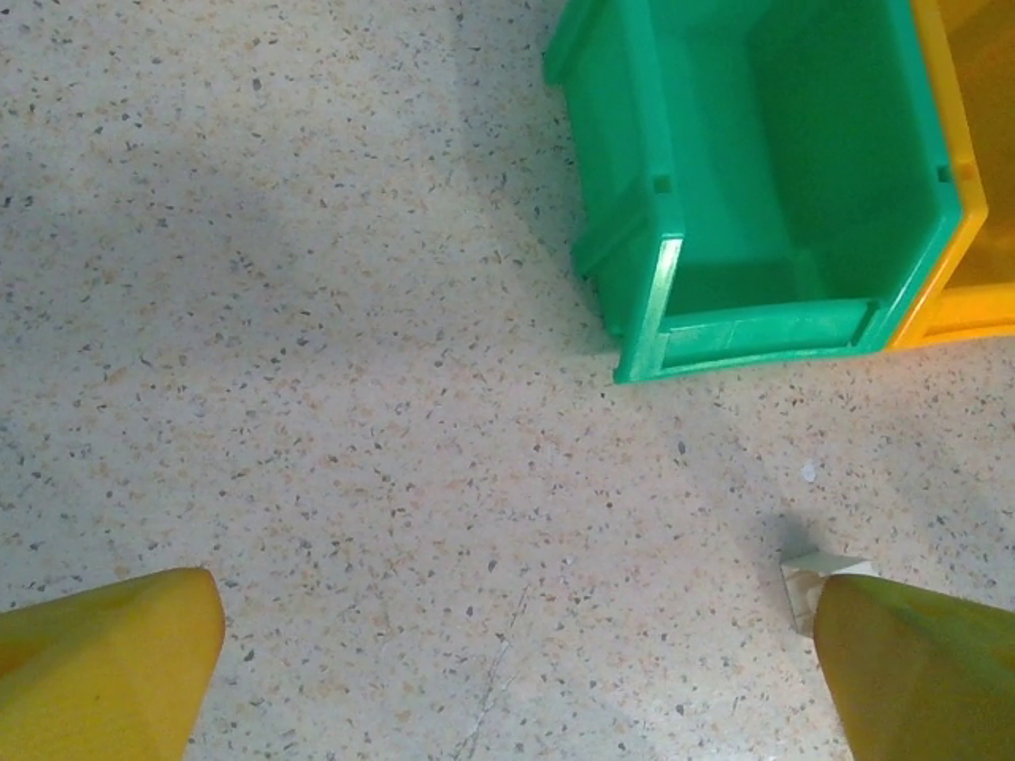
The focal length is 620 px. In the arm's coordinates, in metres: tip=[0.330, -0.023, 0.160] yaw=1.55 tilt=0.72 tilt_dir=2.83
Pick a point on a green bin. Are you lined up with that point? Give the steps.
Green bin: pixel (773, 210)
Spot straight below the gripper: (421, 546)
Error right in the picture ≈ 0.159 m
Error up in the picture ≈ 0.153 m
Picture right, in the arm's axes = (cos(yaw), sin(yaw)) = (cos(1.55), sin(1.55)) = (0.021, 1.000)
Picture up, in the arm's axes = (-sin(yaw), cos(yaw)) = (-1.000, 0.021)
Move = error right · picture right + error up · picture up = 0.159 · (0.021, 1.000) + 0.153 · (-1.000, 0.021) = (-0.150, 0.162) m
Target = tip + move = (0.330, -0.023) + (-0.150, 0.162) = (0.180, 0.139) m
Distance to move = √((-0.150)² + 0.162²) = 0.221 m
Lined up (within 0.02 m)? 0.221 ≥ 0.02, so no
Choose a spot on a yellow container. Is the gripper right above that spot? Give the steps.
Yellow container: pixel (968, 35)
Spot straight below the gripper: (421, 546)
Error right in the picture ≈ 0.253 m
Error up in the picture ≈ 0.242 m
Picture right, in the arm's axes = (cos(yaw), sin(yaw)) = (cos(1.55), sin(1.55)) = (0.021, 1.000)
Picture up, in the arm's axes = (-sin(yaw), cos(yaw)) = (-1.000, 0.021)
Move = error right · picture right + error up · picture up = 0.253 · (0.021, 1.000) + 0.242 · (-1.000, 0.021) = (-0.237, 0.258) m
Target = tip + move = (0.330, -0.023) + (-0.237, 0.258) = (0.093, 0.235) m
Distance to move = √((-0.237)² + 0.258²) = 0.350 m
Lined up (within 0.02 m)? 0.350 ≥ 0.02, so no
